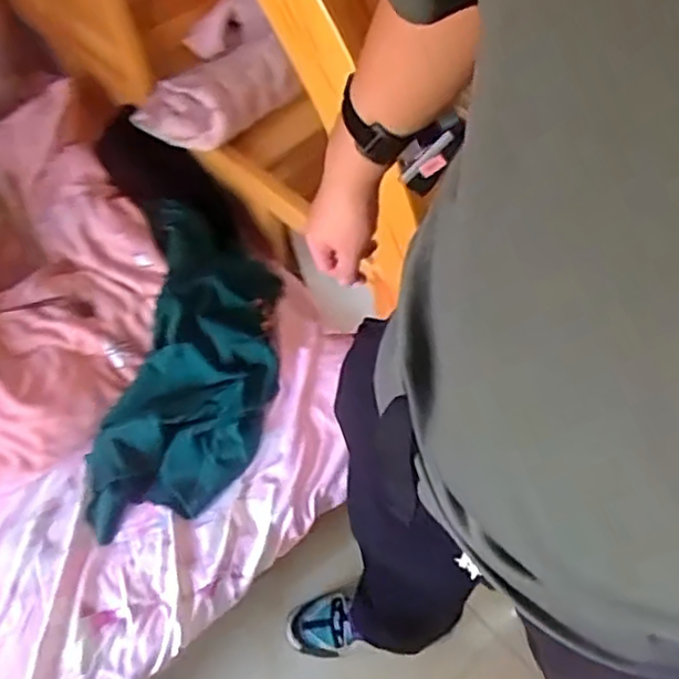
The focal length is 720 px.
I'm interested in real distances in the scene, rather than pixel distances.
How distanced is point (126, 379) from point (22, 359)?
161 mm

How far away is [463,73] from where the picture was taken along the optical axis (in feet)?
1.795

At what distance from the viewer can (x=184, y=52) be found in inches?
56.79

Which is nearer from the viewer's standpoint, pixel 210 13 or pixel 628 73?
pixel 628 73

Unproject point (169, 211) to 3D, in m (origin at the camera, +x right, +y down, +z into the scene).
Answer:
(-0.306, -0.230, 1.289)

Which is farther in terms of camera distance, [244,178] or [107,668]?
[244,178]

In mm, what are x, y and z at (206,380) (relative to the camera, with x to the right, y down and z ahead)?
(-219, 68, 1174)

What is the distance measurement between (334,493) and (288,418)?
143 mm

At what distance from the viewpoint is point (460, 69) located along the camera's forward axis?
0.542m

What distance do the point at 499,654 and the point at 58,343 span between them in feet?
3.094

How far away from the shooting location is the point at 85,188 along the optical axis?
4.442 feet

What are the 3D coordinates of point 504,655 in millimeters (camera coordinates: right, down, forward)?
(298, 569, 1288)

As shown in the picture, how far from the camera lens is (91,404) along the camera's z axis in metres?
1.160

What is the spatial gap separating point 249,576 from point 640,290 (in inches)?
34.58

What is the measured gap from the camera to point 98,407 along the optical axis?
3.838 ft

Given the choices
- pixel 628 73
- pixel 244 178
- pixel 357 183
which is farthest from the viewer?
pixel 244 178

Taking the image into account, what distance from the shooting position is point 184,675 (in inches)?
53.23

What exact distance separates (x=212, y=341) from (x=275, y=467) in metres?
0.229

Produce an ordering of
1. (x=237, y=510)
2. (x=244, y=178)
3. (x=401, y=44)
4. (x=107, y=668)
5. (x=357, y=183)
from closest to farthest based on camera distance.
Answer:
(x=401, y=44) → (x=357, y=183) → (x=107, y=668) → (x=237, y=510) → (x=244, y=178)

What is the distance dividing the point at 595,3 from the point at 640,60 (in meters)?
0.033

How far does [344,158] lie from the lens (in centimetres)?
64.1

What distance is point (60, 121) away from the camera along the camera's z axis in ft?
4.853

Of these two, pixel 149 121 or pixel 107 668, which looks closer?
pixel 107 668
